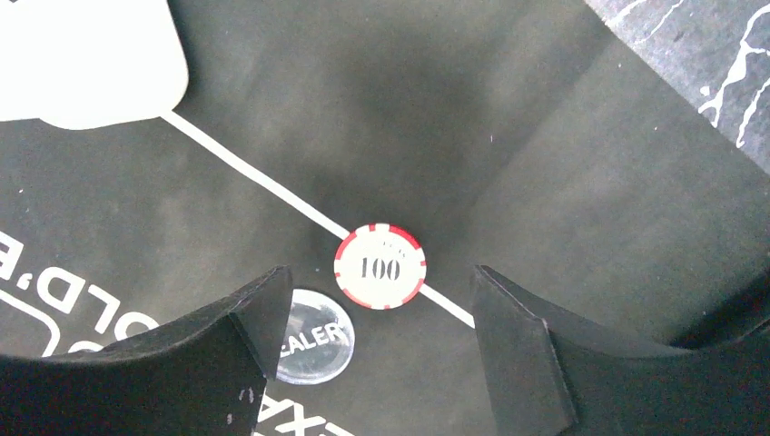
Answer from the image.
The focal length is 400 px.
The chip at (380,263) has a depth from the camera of 0.17 m.
